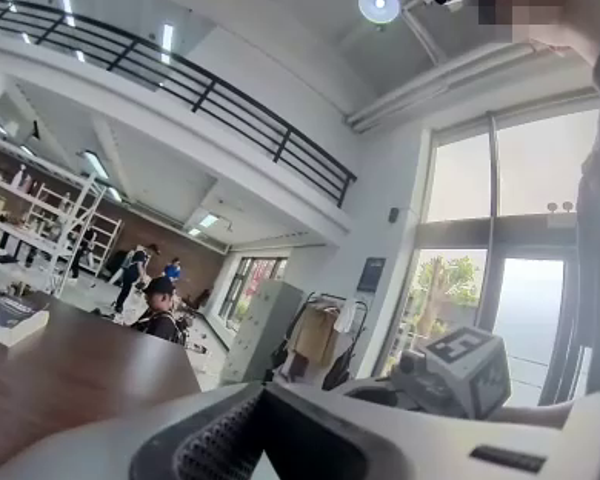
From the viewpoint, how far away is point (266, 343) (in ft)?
10.509

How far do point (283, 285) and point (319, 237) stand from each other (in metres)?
0.895

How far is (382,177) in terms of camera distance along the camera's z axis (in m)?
3.479

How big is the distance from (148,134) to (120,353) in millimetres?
2461

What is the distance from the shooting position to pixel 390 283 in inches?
99.52

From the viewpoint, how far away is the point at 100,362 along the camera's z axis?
0.513 meters

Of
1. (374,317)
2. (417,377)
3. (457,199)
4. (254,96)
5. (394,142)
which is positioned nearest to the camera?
(417,377)

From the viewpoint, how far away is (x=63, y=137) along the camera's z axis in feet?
9.748

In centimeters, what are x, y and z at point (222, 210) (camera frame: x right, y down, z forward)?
(-155.9, -63.5, 451.8)

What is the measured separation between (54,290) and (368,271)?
397.1 centimetres

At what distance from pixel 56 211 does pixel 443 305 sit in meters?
4.352

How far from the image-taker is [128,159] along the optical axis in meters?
3.482

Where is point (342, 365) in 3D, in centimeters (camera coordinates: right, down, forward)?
(43.9, 119.3, 204.7)

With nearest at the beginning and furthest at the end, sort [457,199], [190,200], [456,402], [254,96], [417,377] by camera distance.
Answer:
[456,402], [417,377], [457,199], [254,96], [190,200]

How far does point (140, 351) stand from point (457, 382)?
1056mm

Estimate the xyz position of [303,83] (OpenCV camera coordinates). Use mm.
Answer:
(140, -2733, 3742)

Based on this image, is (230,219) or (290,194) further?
(230,219)

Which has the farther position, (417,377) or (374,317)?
(374,317)

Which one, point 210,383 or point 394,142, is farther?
point 394,142

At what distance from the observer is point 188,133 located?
7.905 feet

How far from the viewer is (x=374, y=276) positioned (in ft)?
8.962

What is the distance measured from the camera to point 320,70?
3.705 metres

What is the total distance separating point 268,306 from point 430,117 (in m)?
3.807
